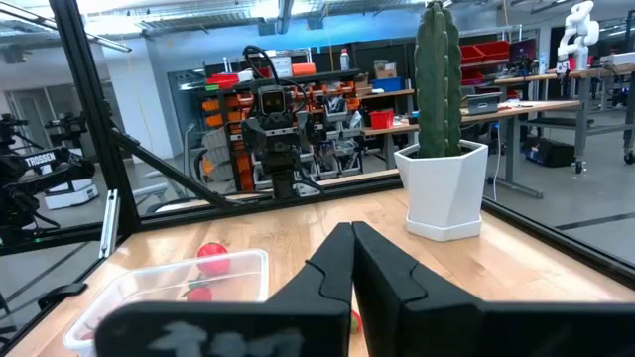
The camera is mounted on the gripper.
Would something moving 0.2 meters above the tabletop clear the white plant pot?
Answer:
Yes.
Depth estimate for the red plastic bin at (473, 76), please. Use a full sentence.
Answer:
From the viewpoint of this photo, the red plastic bin at (473, 76) is 3.793 meters away.
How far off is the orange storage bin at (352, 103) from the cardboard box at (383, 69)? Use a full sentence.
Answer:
The segment joining the cardboard box at (383, 69) and the orange storage bin at (352, 103) has a length of 1.936 meters.
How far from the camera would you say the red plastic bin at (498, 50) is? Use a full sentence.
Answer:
By my estimate, the red plastic bin at (498, 50) is 3.710 meters from the camera.
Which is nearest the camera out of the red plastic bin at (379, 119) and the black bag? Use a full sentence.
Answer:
Of the red plastic bin at (379, 119) and the black bag, the shallower in depth is the red plastic bin.
